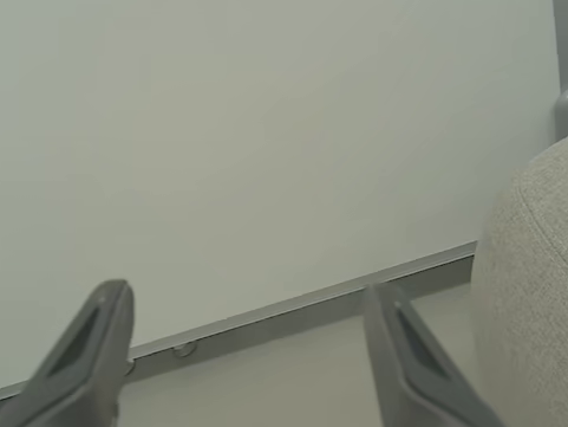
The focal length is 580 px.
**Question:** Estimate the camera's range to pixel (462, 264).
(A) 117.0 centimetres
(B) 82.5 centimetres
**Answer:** B

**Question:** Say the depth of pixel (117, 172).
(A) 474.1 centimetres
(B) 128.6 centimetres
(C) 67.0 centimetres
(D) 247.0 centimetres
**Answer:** C

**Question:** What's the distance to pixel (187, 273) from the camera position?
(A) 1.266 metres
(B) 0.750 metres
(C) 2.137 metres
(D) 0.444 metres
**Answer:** B

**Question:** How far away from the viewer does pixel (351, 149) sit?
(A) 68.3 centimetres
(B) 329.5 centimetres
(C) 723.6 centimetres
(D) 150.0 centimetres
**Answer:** A

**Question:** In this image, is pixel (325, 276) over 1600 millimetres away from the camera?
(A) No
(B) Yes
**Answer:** A

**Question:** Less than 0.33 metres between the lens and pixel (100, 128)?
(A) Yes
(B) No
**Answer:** B

